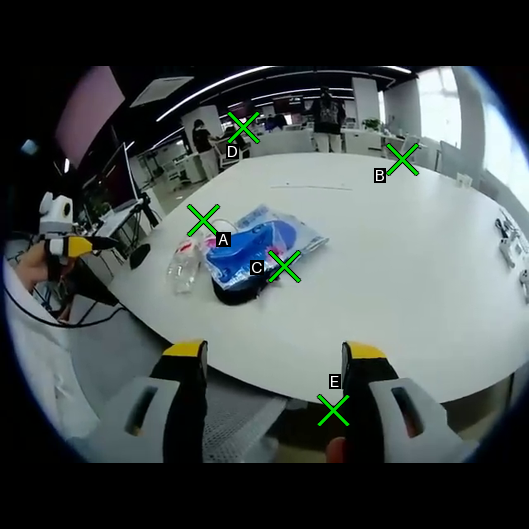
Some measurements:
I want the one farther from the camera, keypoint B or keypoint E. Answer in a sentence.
Looking at keypoint B and keypoint E, the one further back is keypoint B.
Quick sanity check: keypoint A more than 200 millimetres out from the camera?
Yes
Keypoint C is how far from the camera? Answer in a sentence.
Keypoint C has a depth from the camera of 310 millimetres.
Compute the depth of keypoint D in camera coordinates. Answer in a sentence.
From where the picture was taken, keypoint D is about 2680 millimetres away.
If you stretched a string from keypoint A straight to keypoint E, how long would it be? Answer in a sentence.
Keypoint A and keypoint E sit about 572 millimetres from each other.
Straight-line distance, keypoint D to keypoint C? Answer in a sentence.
In the real scene, keypoint D and keypoint C are separated by 3766 millimetres, point to point.
